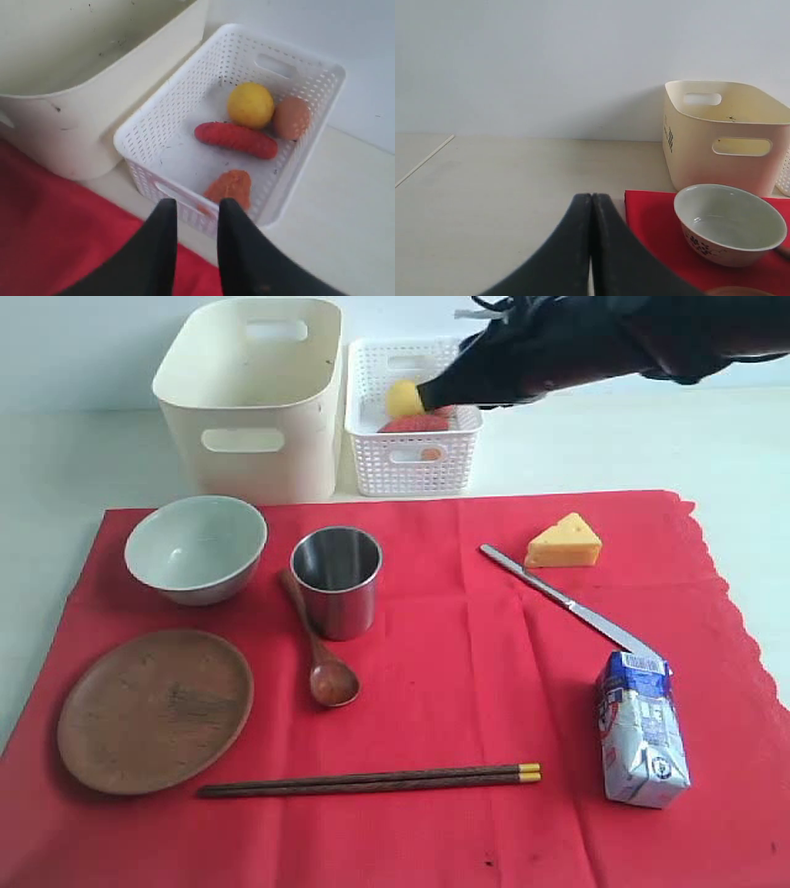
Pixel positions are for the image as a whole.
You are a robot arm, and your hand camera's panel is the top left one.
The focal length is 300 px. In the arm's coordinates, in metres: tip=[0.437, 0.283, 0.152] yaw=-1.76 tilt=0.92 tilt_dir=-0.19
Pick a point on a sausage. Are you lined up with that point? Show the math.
Sausage: at (236, 140)
Going straight down, the gripper lands at: (190, 279)
Error right in the image ~ 0.049 m
Error up in the image ~ 0.138 m
Image right, in the arm's axes = (cos(yaw), sin(yaw)) = (cos(-1.76), sin(-1.76)) = (-0.188, -0.982)
Image up, in the arm's axes = (-sin(yaw), cos(yaw)) = (0.982, -0.188)
Move = error right * image right + error up * image up = 0.049 * (-0.188, -0.982) + 0.138 * (0.982, -0.188) = (0.126, -0.074) m
New position = tip + move = (0.437, 0.283) + (0.126, -0.074) = (0.563, 0.209) m
Length of the move = sqrt(0.126**2 + (-0.074)**2) = 0.146 m
Lined up (within 0.02 m)? 0.146 >= 0.02, so no
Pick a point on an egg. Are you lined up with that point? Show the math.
Egg: at (291, 117)
Going straight down, the gripper lands at: (190, 279)
Error right in the image ~ 0.111 m
Error up in the image ~ 0.162 m
Image right, in the arm's axes = (cos(yaw), sin(yaw)) = (cos(-1.76), sin(-1.76)) = (-0.188, -0.982)
Image up, in the arm's axes = (-sin(yaw), cos(yaw)) = (0.982, -0.188)
Move = error right * image right + error up * image up = 0.111 * (-0.188, -0.982) + 0.162 * (0.982, -0.188) = (0.138, -0.139) m
New position = tip + move = (0.437, 0.283) + (0.138, -0.139) = (0.575, 0.144) m
Length of the move = sqrt(0.138**2 + (-0.139)**2) = 0.196 m
Lined up (within 0.02 m)? 0.196 >= 0.02, so no
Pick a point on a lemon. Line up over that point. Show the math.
Lemon: at (249, 105)
Going straight down, the gripper lands at: (190, 279)
Error right in the image ~ 0.063 m
Error up in the image ~ 0.172 m
Image right, in the arm's axes = (cos(yaw), sin(yaw)) = (cos(-1.76), sin(-1.76)) = (-0.188, -0.982)
Image up, in the arm's axes = (-sin(yaw), cos(yaw)) = (0.982, -0.188)
Move = error right * image right + error up * image up = 0.063 * (-0.188, -0.982) + 0.172 * (0.982, -0.188) = (0.157, -0.094) m
New position = tip + move = (0.437, 0.283) + (0.157, -0.094) = (0.594, 0.189) m
Length of the move = sqrt(0.157**2 + (-0.094)**2) = 0.183 m
Lined up before the move (within 0.02 m)? 0.183 >= 0.02, so no
